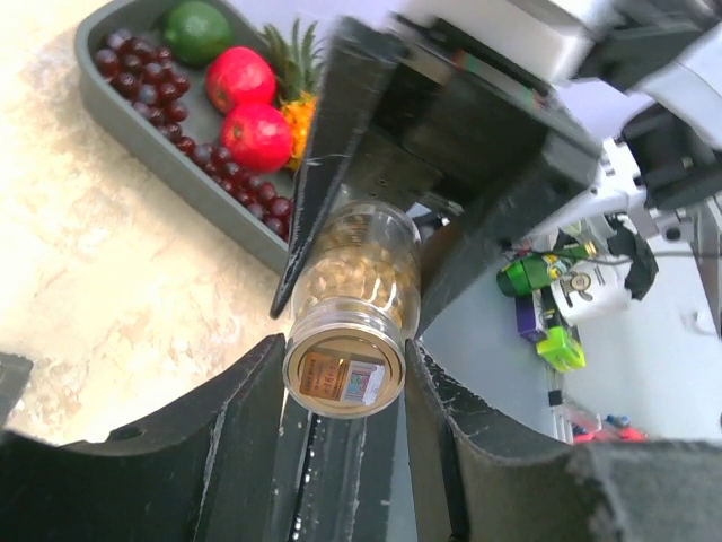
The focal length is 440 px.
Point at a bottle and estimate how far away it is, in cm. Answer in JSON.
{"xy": [357, 294], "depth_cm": 15.4}
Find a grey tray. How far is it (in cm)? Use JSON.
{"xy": [153, 151], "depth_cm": 40.9}
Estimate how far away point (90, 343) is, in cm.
34.5
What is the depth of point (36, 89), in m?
0.392
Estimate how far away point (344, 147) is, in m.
0.161
